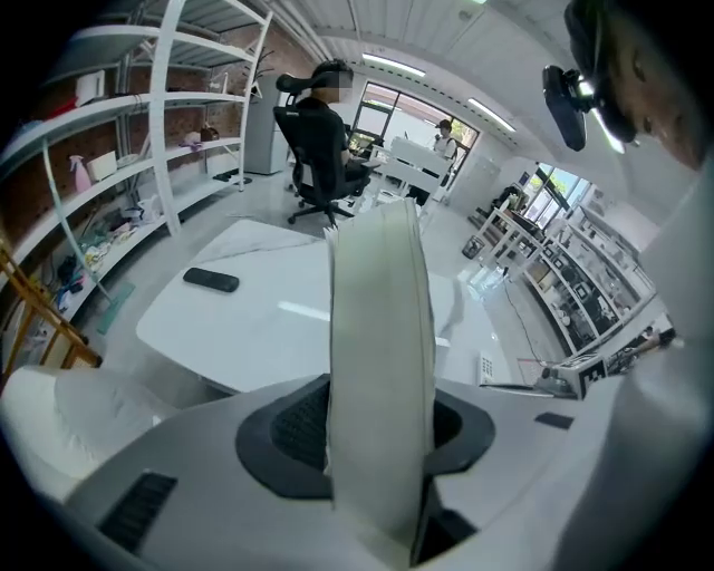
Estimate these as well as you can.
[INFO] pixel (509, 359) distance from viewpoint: 117.1 centimeters
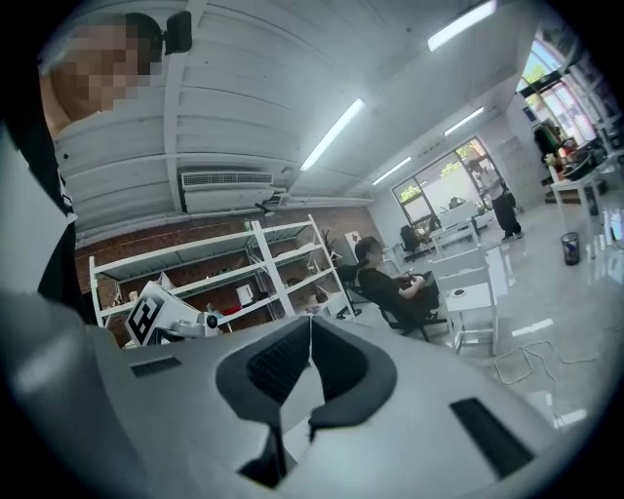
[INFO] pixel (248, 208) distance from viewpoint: 236.9 centimeters
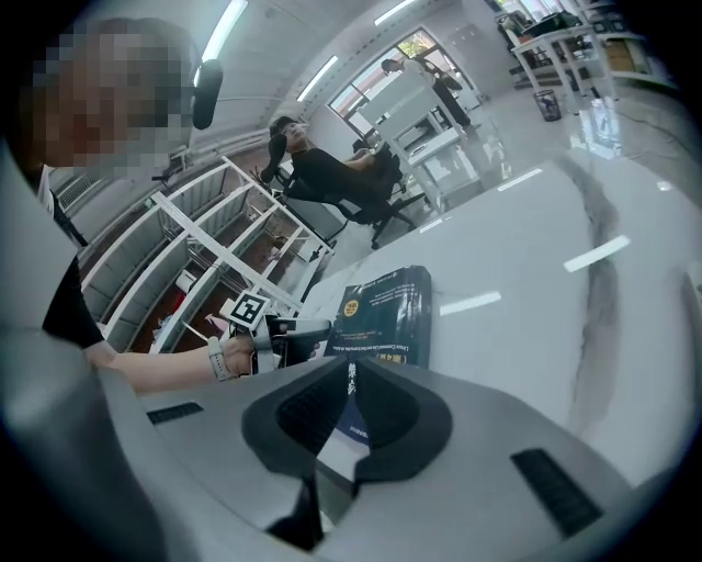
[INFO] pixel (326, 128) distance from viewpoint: 361.5 centimeters
